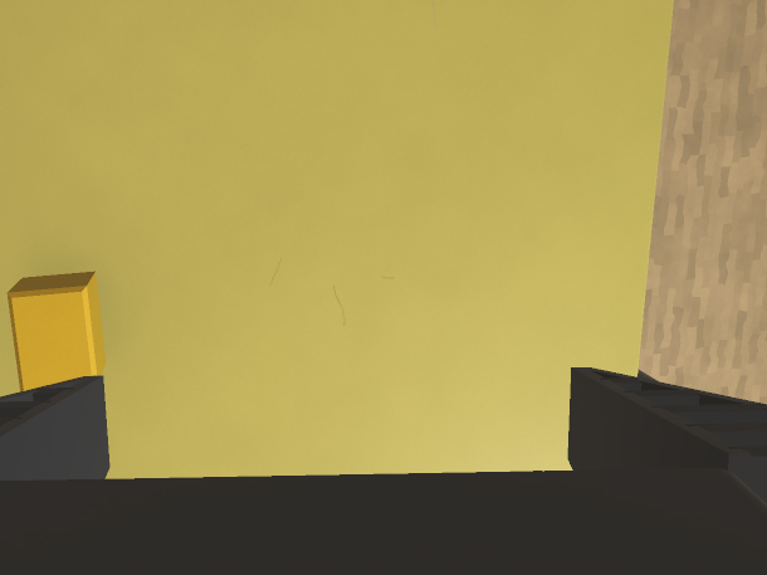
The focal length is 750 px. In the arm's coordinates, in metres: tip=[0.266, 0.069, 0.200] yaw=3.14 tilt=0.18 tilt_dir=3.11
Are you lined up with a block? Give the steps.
Block: pixel (57, 329)
Spot straight below the gripper: (262, 249)
Error right in the image: about -0.064 m
Error up in the image: about -0.017 m
Image right, in the arm's axes = (cos(yaw), sin(yaw)) = (cos(3.14), sin(3.14)) = (-1.000, 0.002)
Image up, in the arm's axes = (-sin(yaw), cos(yaw)) = (-0.002, -1.000)
Move = error right * image right + error up * image up = -0.064 * (-1.000, 0.002) + (-0.017) * (-0.002, -1.000) = (0.064, 0.017) m
Target = tip + move = (0.266, 0.069) + (0.064, 0.017) = (0.330, 0.086) m
Distance to move = sqrt(0.064^2 + 0.017^2) = 0.066 m
Lined up (within 0.02 m)? 0.066 >= 0.02, so no
